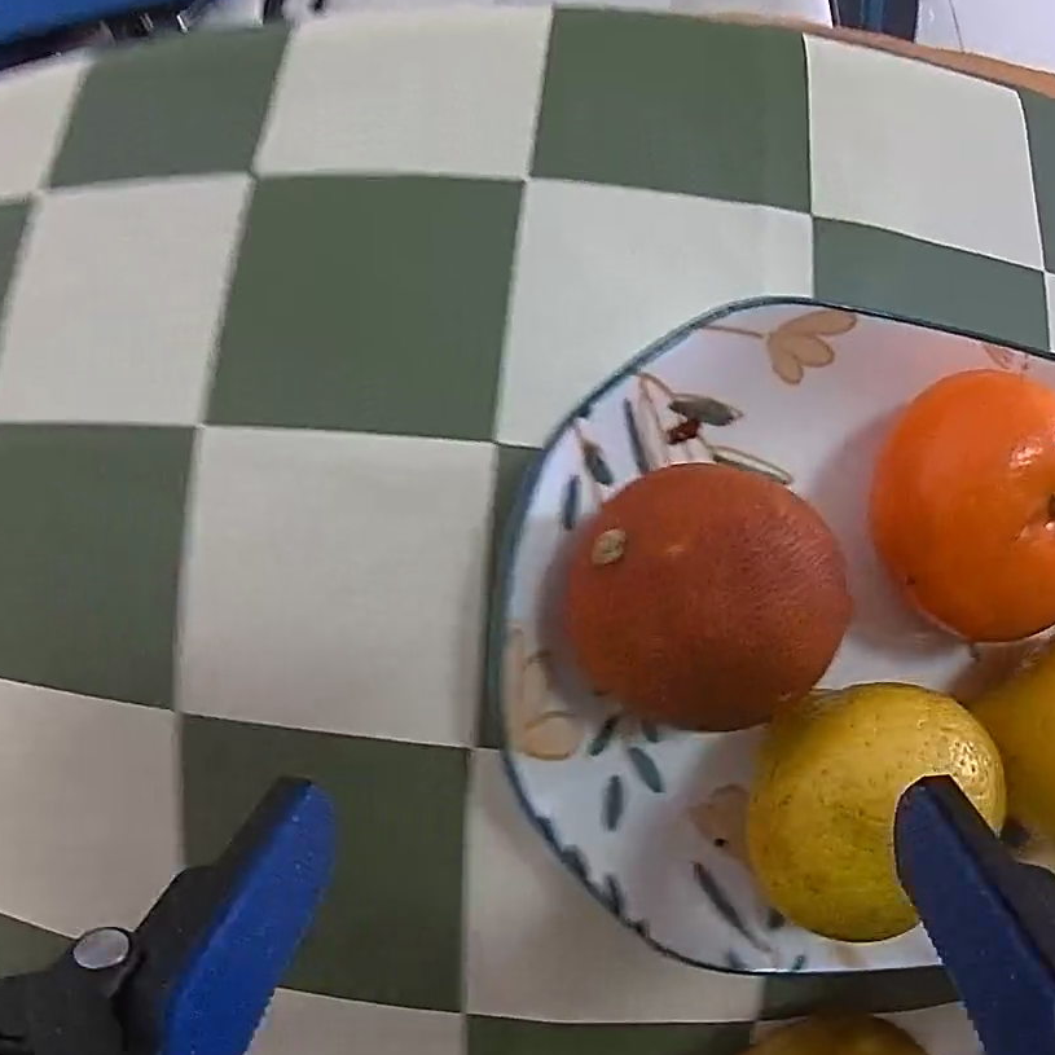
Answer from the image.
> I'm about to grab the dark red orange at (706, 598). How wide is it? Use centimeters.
~5.7 cm
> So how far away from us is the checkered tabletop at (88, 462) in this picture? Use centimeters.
~18.6 cm
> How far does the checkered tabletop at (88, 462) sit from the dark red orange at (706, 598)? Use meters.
~0.172 m
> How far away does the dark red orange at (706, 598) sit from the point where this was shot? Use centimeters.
~14.0 cm
